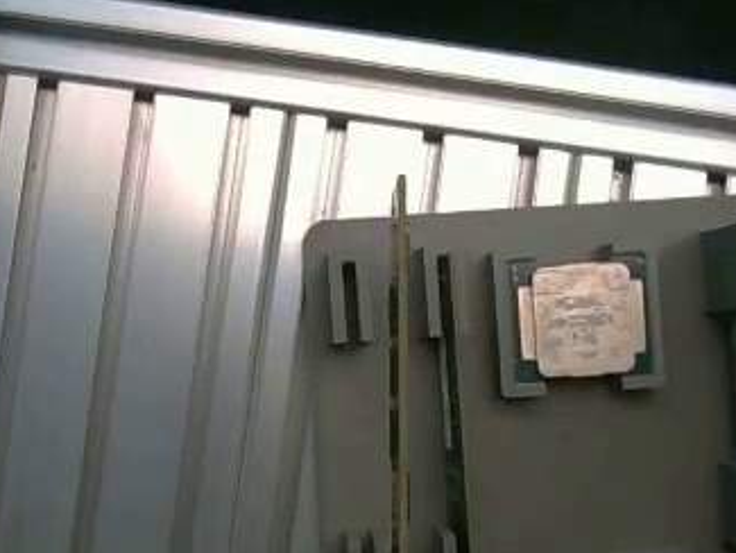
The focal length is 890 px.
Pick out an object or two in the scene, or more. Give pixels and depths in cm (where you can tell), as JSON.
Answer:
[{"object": "dark strip", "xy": [456, 434], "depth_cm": 33.6}, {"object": "tray", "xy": [565, 502], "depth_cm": 35.6}, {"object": "held ram", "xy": [399, 390]}]

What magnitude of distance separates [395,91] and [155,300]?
131 millimetres

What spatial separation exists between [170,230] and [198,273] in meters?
0.02

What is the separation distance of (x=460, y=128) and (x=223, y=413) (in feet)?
0.50

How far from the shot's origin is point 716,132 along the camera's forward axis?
381 mm

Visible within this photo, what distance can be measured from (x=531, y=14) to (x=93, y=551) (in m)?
1.03

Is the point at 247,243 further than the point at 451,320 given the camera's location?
Yes

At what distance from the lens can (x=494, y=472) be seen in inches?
13.97

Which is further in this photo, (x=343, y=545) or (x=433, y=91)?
(x=433, y=91)

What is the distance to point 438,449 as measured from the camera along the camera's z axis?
13.94 inches

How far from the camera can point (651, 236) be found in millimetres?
367

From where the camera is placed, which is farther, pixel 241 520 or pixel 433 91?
pixel 433 91

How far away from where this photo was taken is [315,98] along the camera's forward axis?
37.1 centimetres

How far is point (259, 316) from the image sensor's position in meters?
0.36

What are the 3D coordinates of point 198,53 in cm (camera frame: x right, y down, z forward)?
(-7.0, -9.1, 37.0)

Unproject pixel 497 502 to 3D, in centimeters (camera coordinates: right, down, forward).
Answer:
(5.1, 9.0, 35.4)

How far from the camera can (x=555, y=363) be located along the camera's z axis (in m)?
0.35

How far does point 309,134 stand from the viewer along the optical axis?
1.214 ft
